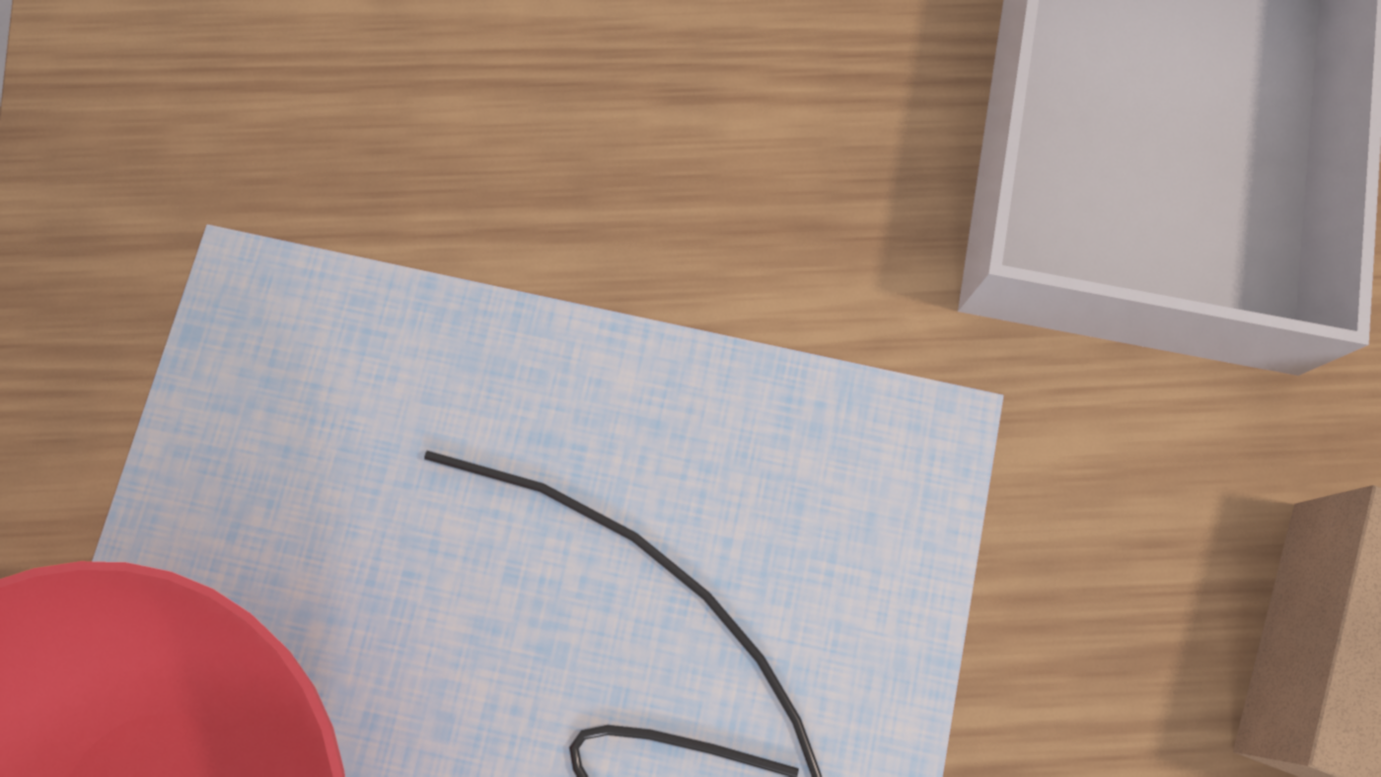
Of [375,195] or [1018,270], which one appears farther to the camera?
[375,195]

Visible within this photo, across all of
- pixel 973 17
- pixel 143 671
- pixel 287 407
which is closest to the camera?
pixel 143 671

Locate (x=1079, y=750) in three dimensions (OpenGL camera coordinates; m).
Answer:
(0.157, -0.146, -0.449)

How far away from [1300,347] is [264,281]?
439mm

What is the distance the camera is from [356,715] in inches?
17.68

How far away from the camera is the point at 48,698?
435 mm

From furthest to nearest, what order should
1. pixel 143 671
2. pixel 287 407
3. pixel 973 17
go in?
1. pixel 973 17
2. pixel 287 407
3. pixel 143 671

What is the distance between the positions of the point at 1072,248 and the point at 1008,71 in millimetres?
83

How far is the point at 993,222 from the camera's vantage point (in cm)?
45.1

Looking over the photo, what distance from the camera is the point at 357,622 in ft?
1.500

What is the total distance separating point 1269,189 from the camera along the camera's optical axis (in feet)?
1.647

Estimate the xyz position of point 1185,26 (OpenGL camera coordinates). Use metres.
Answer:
(0.232, 0.170, -0.521)

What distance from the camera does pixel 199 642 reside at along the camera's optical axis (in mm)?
433

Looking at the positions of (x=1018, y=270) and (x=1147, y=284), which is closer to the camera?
(x=1018, y=270)

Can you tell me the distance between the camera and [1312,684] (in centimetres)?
41.0

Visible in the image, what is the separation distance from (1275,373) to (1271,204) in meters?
0.078

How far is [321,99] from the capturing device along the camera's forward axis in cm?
51.2

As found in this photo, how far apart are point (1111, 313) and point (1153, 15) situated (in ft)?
0.539

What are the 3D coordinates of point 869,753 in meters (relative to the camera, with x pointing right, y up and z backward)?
(0.072, -0.147, -0.447)

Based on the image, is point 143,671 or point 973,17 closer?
point 143,671

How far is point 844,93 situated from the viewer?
515mm

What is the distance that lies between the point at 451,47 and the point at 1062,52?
285 millimetres

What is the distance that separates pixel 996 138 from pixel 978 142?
0.103 ft
